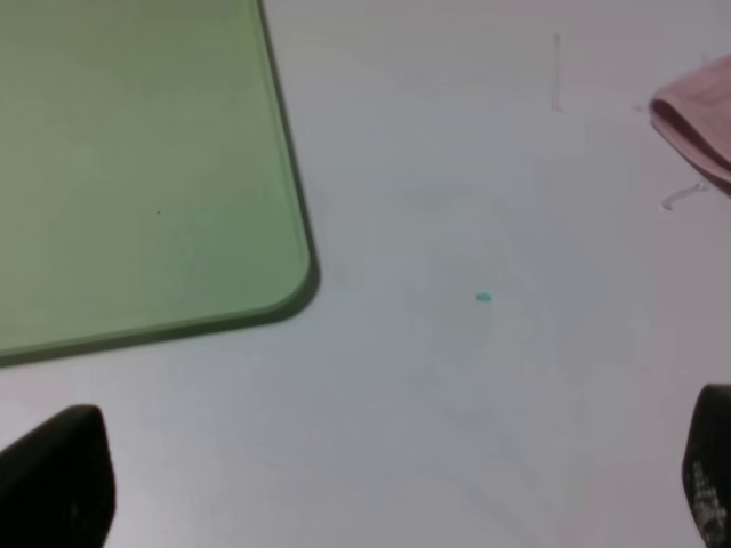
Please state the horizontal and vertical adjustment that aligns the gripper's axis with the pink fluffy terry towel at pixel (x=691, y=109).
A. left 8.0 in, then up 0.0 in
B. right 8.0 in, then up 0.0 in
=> B
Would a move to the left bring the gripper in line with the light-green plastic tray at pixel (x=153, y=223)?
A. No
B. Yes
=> B
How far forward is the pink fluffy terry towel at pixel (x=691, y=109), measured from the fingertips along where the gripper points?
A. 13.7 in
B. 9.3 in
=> A
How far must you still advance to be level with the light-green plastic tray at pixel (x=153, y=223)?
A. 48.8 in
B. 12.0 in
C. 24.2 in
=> B
